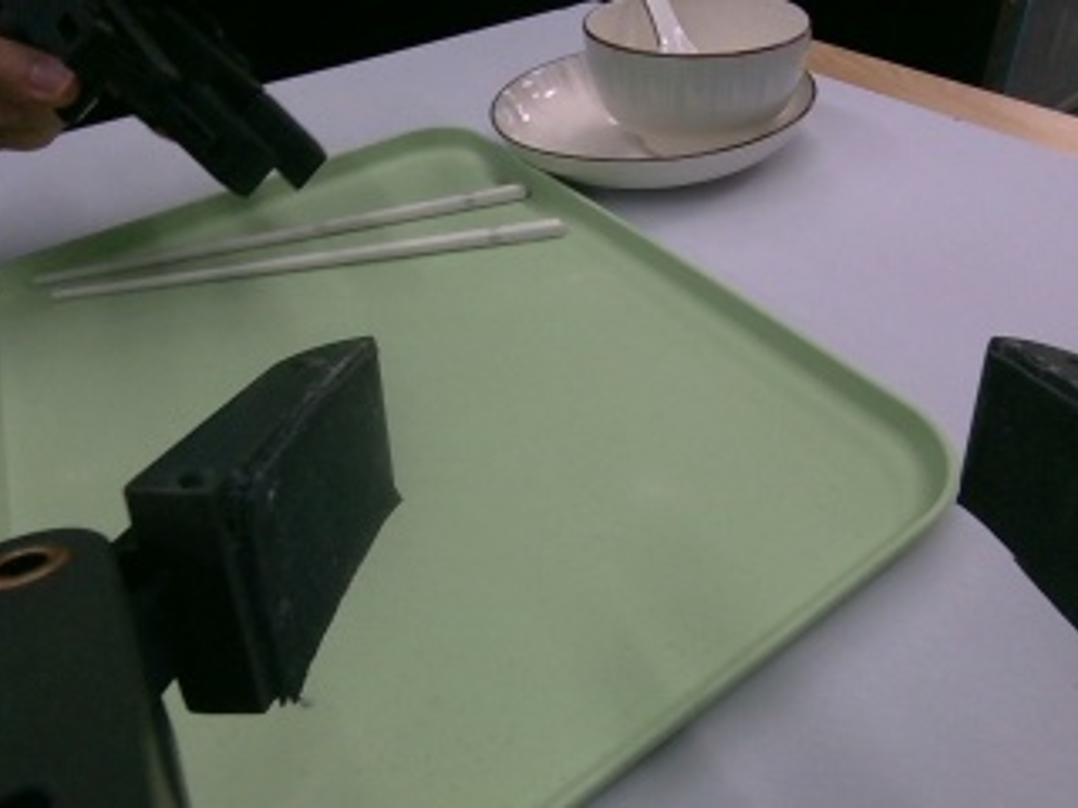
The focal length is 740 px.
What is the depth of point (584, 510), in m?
0.229
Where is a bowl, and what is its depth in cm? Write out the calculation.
Pixel: (705, 92)
Opposite edges: (591, 69), (803, 69)
Span in pixels = 803 - 591 = 212 px
Physical span ≈ 10.7 cm
Depth = focal length × physical span / span in pixels = 740 × 10.7 / 212 = 37.3 cm
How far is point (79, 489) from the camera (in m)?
0.251
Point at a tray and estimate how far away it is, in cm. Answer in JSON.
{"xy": [668, 479], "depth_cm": 23.6}
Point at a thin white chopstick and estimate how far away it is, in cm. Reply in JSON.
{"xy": [544, 227], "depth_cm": 35.5}
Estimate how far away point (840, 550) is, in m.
0.211
